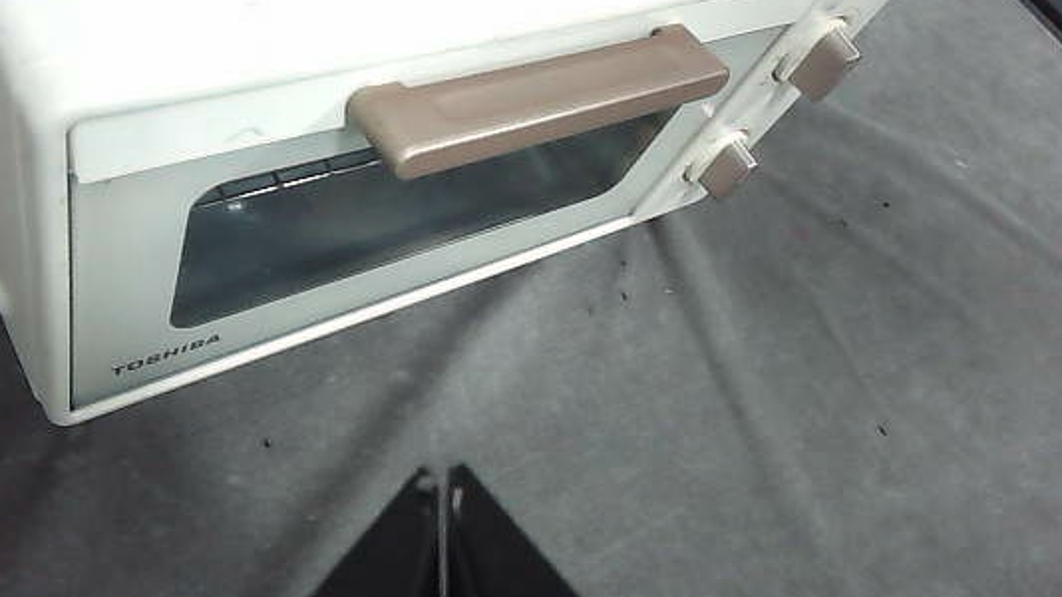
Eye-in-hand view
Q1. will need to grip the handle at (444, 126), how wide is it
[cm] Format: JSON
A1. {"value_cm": 2.4}

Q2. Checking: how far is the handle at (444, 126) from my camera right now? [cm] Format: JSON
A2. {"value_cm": 24.9}

